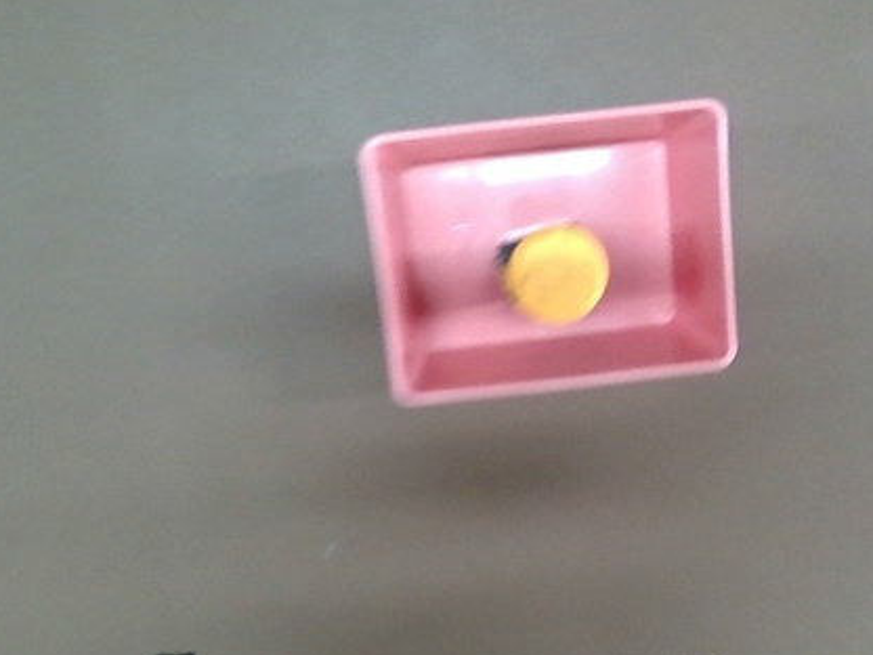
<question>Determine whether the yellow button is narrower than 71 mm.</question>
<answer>Yes.</answer>
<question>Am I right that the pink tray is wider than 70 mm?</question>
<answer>Yes.</answer>
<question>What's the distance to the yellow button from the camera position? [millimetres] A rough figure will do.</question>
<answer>320</answer>
